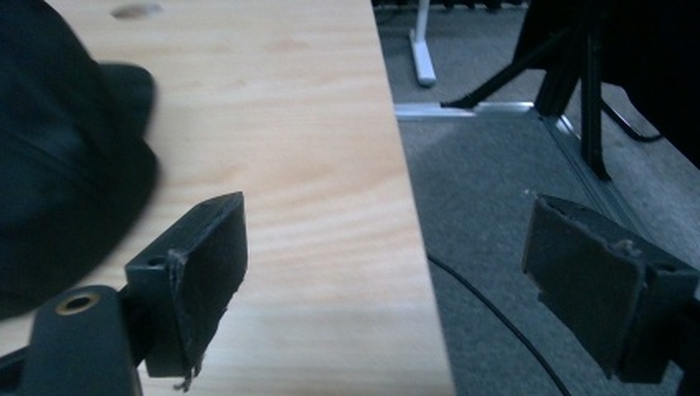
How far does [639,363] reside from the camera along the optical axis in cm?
6.5

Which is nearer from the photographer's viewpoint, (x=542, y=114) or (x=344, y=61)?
(x=344, y=61)

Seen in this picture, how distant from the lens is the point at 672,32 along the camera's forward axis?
0.82 m

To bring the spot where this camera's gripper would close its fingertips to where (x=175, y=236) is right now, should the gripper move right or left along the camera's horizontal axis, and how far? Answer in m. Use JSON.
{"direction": "left", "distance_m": 0.044}

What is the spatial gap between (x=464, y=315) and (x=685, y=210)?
709 mm

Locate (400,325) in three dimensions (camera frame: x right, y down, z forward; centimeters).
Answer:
(2.0, 4.9, 13.7)

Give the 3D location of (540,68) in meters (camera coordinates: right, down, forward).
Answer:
(0.649, -0.439, 1.211)

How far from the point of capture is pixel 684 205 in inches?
38.08

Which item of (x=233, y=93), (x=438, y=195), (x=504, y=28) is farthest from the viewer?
(x=504, y=28)

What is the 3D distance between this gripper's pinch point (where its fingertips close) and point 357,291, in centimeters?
4.8

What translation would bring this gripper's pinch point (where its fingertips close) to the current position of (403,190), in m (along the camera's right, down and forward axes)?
(0.020, -0.010, 0.076)

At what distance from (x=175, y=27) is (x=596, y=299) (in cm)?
40.5

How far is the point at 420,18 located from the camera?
5.382 ft

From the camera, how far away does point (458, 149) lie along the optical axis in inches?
46.18

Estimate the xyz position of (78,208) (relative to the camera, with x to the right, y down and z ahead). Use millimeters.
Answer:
(-109, 4, 143)

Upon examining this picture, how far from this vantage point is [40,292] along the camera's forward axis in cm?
14.1

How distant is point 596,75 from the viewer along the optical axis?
3.430ft

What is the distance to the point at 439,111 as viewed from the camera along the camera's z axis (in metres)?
1.31

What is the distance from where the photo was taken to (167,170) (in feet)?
0.66

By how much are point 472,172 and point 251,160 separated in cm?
99.0

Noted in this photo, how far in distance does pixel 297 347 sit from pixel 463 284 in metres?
0.77

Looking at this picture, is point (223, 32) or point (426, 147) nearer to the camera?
point (223, 32)

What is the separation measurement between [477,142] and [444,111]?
195mm

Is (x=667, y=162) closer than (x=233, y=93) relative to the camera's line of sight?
No

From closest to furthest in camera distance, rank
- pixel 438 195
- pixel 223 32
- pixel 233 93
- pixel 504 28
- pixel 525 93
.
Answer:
1. pixel 233 93
2. pixel 223 32
3. pixel 438 195
4. pixel 525 93
5. pixel 504 28

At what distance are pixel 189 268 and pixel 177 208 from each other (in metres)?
0.13

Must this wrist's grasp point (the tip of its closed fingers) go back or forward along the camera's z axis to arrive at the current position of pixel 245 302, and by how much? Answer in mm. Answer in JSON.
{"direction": "forward", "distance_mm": 33}
